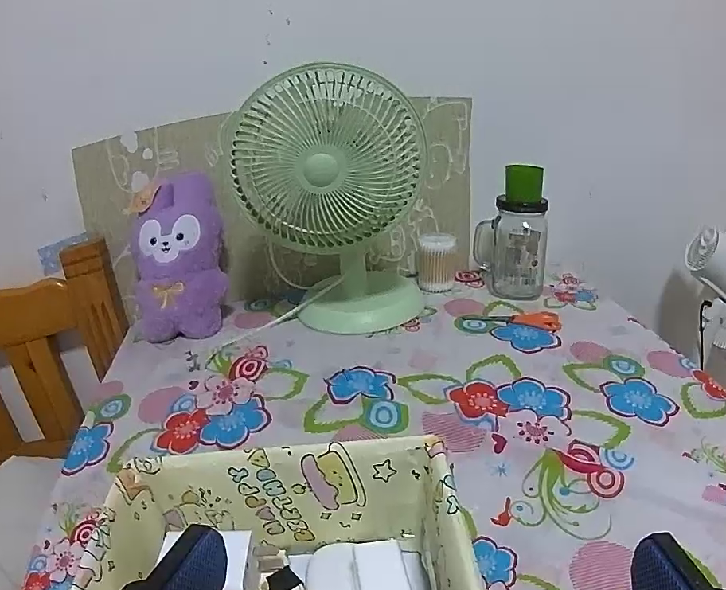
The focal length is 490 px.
### In the actual world, the surface at <85, 348> is how far from the surface at <362, 16> (centimetres)?
Just about 64.7 cm.

### The surface at <269, 335> and the surface at <195, 389>: which of them is farther from the lens?
The surface at <269, 335>, I'd say.

### Of the surface at <362, 16> and the surface at <607, 111>, is the latter farther from the camera? Yes or no?
Yes.

### Are the camera and the surface at <85, 348> separated by more than 140 cm? Yes or no?
No.

### How far into the scene is the surface at <345, 396>, counting from the camera (centimetres)?
47.2 cm, roughly.

### The surface at <276, 455> — depth (centimetres)?
26.3 cm, roughly.

